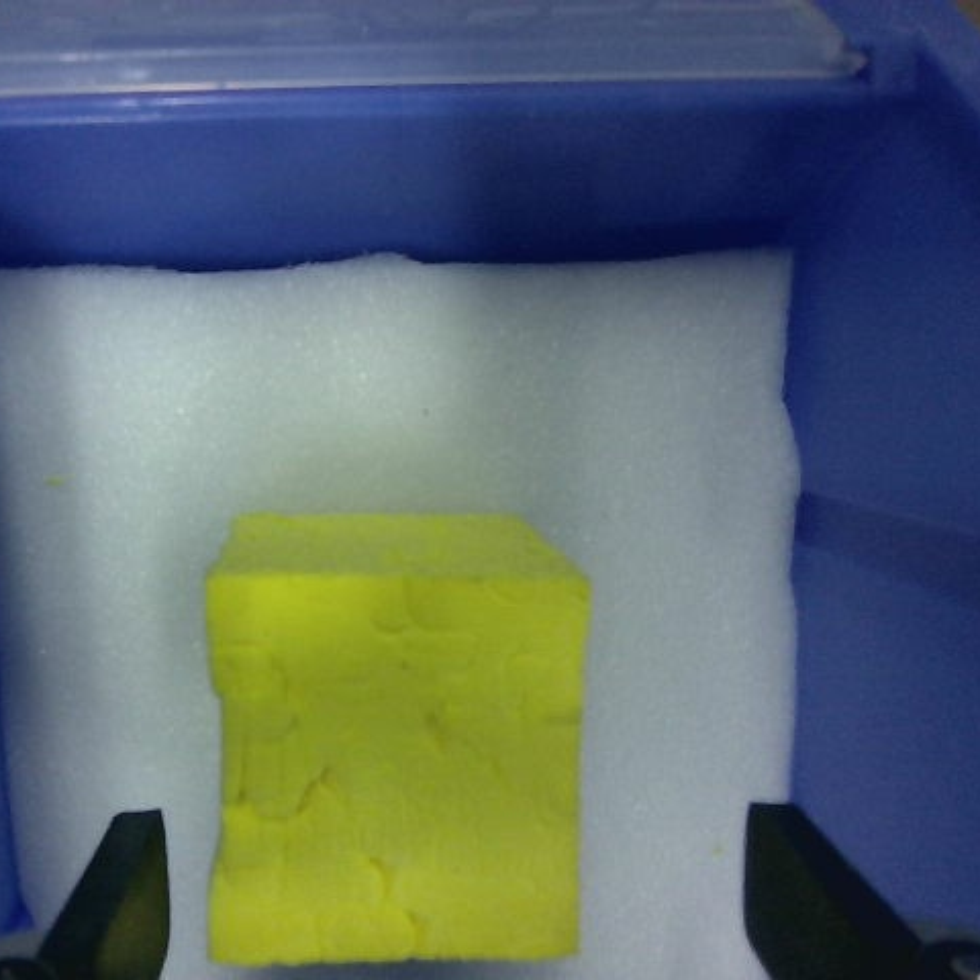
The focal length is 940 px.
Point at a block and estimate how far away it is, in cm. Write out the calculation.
Pixel: (399, 654)
Edges: (223, 740), (578, 740)
Size in pixels = 578 - 223 = 355 px
Real size ≈ 5.4 cm
Depth = focal length * real size / size in pixels = 940 * 5.4 / 355 = 14.3 cm
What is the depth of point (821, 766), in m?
0.197
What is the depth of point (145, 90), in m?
0.150
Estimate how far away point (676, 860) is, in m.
0.200
